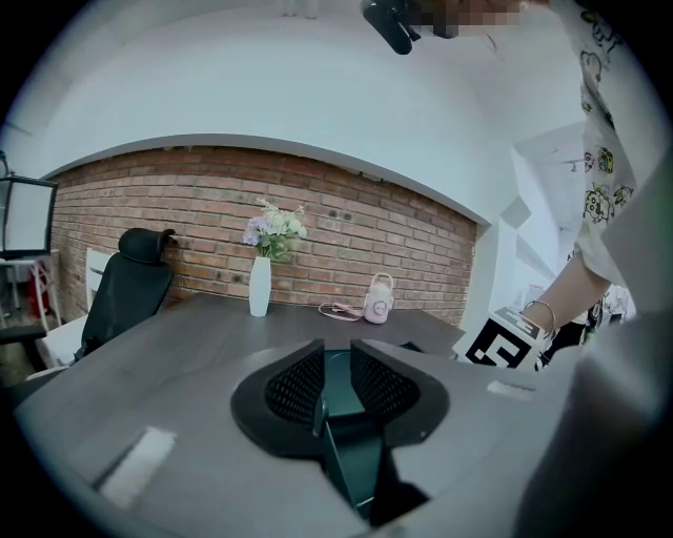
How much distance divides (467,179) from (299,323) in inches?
47.31

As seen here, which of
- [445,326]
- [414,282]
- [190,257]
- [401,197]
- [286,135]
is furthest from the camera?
[414,282]

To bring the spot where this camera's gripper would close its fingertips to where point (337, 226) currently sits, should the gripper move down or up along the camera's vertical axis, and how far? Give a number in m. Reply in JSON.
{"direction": "up", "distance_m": 0.230}

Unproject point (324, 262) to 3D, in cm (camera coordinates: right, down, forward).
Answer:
(-6.2, -1.2, 71.8)

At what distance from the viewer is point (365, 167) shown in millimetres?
635

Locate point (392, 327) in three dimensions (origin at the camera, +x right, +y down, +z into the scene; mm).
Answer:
(221, 254, 600)

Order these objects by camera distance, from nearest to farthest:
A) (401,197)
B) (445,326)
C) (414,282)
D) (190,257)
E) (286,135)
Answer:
(286,135) → (190,257) → (445,326) → (401,197) → (414,282)

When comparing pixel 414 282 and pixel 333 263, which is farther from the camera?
pixel 414 282

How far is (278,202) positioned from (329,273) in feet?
1.292

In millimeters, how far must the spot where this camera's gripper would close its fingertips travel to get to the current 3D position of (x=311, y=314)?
544

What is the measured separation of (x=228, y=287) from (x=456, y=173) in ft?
4.356

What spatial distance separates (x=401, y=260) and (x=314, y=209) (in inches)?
20.28

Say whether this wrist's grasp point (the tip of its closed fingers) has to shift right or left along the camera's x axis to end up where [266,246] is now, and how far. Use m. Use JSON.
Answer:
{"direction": "left", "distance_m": 0.241}

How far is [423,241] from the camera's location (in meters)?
0.853

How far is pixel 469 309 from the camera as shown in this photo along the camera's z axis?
98.7 centimetres

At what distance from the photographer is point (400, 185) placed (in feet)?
2.397

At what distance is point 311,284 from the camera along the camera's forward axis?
712 millimetres

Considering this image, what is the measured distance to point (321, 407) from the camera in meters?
0.156

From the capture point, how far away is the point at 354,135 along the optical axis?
555mm

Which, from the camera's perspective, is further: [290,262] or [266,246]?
[290,262]

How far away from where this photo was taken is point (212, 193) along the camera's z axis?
0.559 meters

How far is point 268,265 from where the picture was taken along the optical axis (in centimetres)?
51.6

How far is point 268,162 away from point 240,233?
34.4 centimetres

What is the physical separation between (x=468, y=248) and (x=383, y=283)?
0.868 metres

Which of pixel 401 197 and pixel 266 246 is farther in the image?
pixel 401 197

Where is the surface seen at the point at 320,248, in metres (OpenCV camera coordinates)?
(-0.080, -0.073, 0.708)

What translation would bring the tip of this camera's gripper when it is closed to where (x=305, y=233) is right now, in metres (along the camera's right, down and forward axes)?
(-0.116, -0.156, 0.406)
